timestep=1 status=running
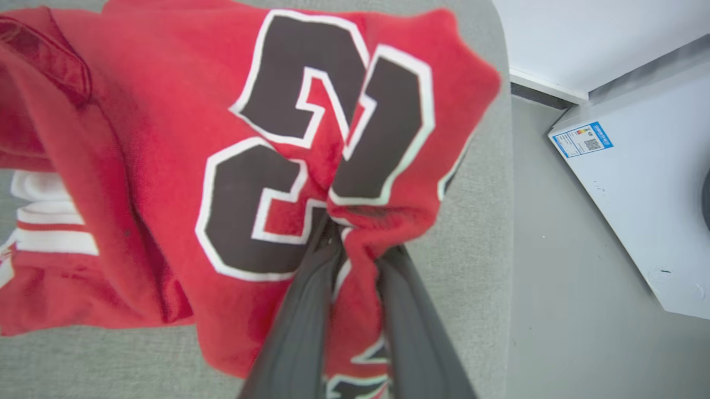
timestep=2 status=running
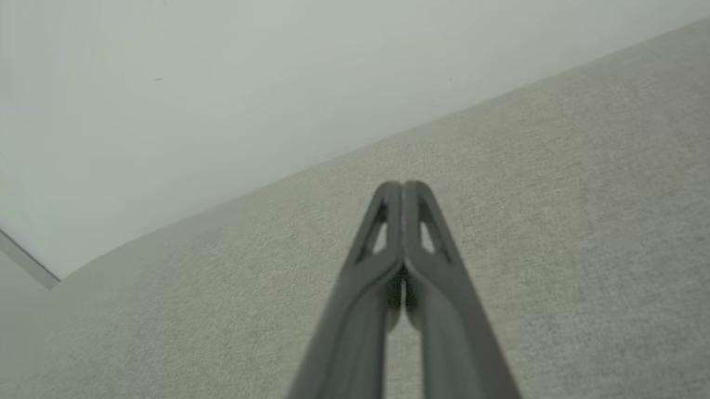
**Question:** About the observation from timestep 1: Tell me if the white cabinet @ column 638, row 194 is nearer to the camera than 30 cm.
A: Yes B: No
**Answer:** B

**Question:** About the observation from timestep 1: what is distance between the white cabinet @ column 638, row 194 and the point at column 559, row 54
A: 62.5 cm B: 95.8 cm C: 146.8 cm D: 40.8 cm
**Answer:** D

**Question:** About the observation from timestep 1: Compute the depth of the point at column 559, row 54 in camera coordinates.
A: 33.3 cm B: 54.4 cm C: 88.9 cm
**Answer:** B

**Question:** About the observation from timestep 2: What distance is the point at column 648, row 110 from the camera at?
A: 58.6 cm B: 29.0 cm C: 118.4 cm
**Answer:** B

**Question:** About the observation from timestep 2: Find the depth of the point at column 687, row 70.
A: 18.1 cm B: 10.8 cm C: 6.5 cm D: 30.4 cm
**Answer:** D

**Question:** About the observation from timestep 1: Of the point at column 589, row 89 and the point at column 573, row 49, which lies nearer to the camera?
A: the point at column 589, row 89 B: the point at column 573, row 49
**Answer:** B

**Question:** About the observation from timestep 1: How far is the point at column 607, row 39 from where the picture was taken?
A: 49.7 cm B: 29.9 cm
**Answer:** A

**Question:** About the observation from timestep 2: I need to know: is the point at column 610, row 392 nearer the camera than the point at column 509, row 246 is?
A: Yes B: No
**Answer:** A

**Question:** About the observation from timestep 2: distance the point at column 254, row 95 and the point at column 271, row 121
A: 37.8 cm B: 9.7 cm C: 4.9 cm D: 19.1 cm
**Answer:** C

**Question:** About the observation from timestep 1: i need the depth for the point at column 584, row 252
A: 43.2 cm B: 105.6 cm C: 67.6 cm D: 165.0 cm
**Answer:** C

